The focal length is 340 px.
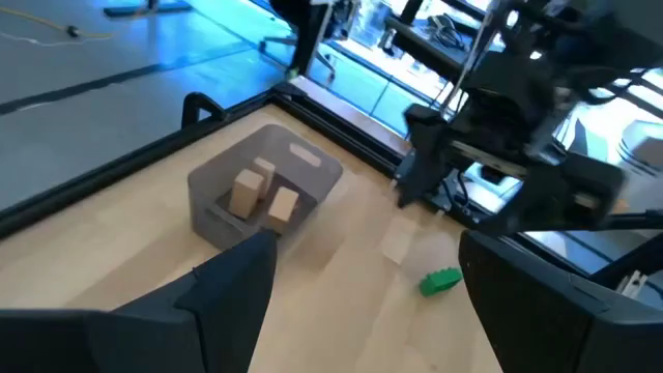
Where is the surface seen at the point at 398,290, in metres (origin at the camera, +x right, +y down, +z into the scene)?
(0.096, 0.152, 0.504)

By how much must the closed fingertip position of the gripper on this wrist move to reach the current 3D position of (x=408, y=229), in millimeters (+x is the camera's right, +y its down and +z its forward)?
(125, 54, 502)

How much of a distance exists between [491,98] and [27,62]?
2468mm

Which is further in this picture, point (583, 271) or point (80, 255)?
point (583, 271)

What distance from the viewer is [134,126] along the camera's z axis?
1806 millimetres

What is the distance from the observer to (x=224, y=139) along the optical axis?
59.4cm

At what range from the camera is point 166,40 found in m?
2.586

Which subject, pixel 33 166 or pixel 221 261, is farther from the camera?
pixel 33 166

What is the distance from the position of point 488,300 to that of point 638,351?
3.8 centimetres

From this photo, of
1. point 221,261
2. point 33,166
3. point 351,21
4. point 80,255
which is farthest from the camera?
point 351,21

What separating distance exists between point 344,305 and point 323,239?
0.352ft

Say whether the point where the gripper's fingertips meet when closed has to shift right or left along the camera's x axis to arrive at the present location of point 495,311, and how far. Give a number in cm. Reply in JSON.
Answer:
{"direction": "right", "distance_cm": 2.9}

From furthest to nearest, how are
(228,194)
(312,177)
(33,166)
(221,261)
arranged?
1. (33,166)
2. (312,177)
3. (228,194)
4. (221,261)

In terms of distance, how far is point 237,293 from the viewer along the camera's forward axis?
0.076 metres

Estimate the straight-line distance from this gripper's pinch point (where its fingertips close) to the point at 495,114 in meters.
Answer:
0.244

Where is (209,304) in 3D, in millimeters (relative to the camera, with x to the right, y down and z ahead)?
(-24, 22, 63)

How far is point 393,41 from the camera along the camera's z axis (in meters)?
1.110

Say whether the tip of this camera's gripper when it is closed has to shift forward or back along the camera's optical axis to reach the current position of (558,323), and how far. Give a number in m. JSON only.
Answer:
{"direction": "back", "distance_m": 0.048}

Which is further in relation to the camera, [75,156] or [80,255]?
[75,156]

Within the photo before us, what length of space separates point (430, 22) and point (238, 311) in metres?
1.295

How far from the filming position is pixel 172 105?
2.069 metres

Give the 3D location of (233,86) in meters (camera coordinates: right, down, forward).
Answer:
(-0.755, -0.769, 2.495)

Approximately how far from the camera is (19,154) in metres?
1.423

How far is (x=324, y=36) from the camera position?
2431mm

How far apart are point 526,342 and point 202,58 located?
296.0 cm

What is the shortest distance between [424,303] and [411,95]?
3.026 m

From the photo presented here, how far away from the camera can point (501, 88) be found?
276 mm
